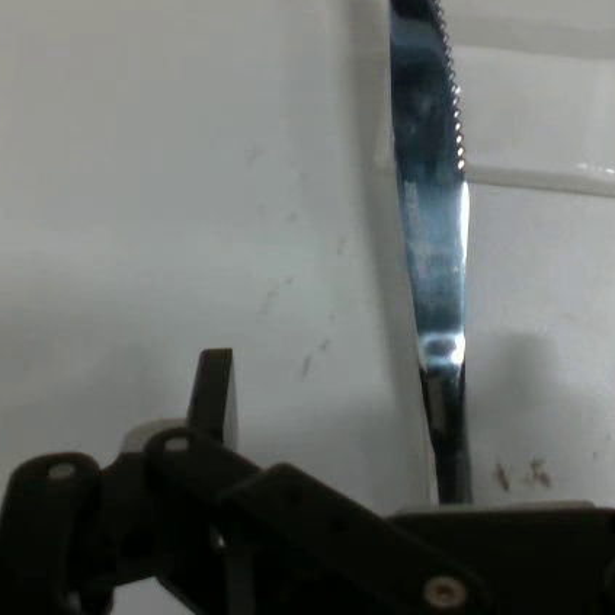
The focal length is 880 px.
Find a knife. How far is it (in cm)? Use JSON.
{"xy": [431, 195], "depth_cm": 22.2}
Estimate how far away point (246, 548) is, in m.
0.11
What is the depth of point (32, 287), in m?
0.24
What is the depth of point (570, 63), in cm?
22.2
